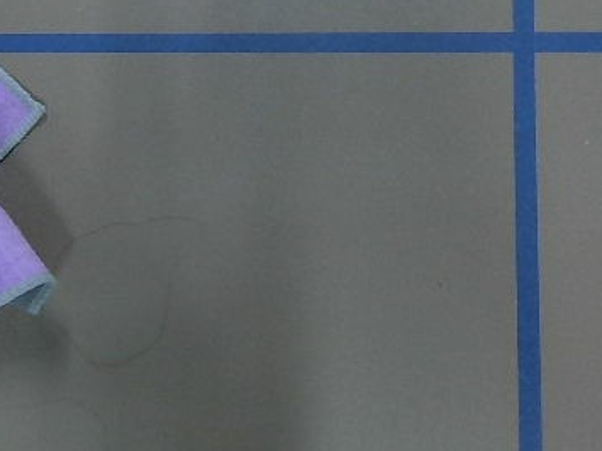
point x=167, y=339 depth estimate:
380 mm.
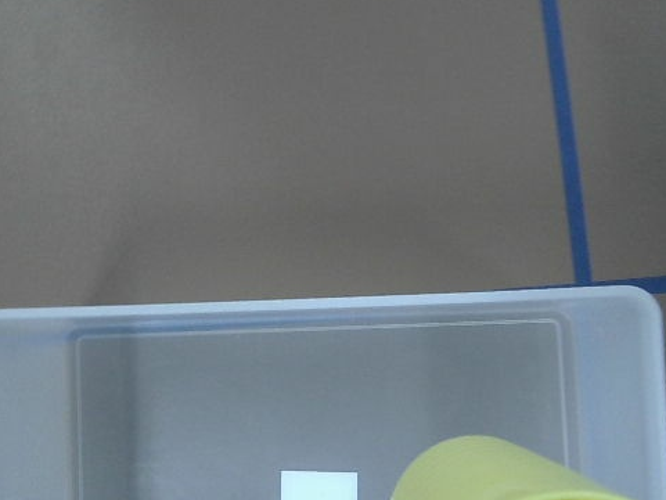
point x=175, y=471 depth estimate:
365 mm.
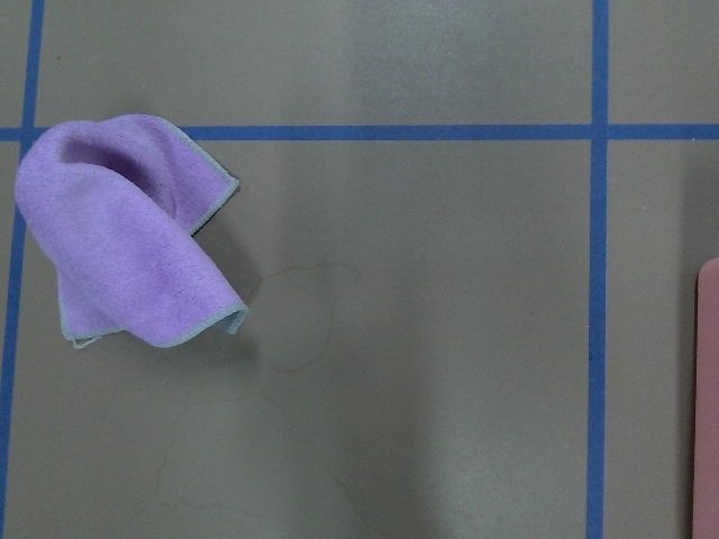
point x=305, y=312 depth estimate:
347 mm.
